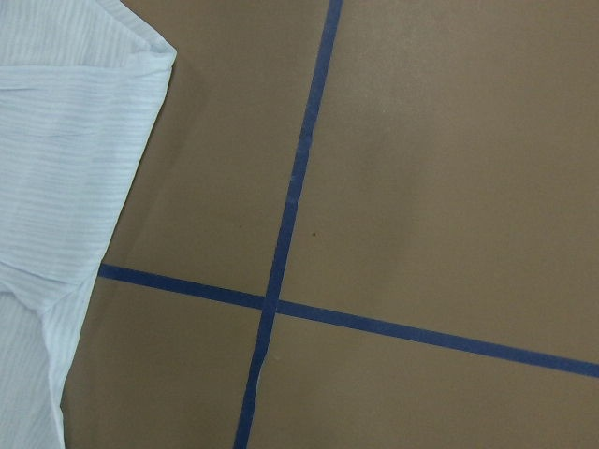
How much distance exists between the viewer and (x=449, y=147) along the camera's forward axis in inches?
12.76

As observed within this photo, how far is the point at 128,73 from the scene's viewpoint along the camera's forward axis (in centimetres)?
30.1

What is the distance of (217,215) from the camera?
12.57 inches

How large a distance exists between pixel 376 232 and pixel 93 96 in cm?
23.1

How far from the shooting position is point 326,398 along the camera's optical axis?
31.4 cm

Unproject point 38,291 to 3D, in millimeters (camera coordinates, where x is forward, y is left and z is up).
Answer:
(304, 184, -48)

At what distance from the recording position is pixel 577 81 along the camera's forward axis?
0.328 metres

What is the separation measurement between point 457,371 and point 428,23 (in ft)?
0.858

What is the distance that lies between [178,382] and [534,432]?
26.3 centimetres

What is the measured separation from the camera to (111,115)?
0.303 m

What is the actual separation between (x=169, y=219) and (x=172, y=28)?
14.4 centimetres

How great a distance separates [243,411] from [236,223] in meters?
0.136

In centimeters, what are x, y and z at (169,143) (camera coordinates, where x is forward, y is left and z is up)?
(32.1, 9.7, 5.9)

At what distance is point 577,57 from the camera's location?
329 millimetres

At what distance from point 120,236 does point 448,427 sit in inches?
10.93

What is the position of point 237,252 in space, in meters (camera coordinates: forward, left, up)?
(0.318, 0.047, -0.021)

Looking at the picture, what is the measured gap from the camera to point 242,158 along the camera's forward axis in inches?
12.66

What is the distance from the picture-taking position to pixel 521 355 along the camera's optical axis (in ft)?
1.043
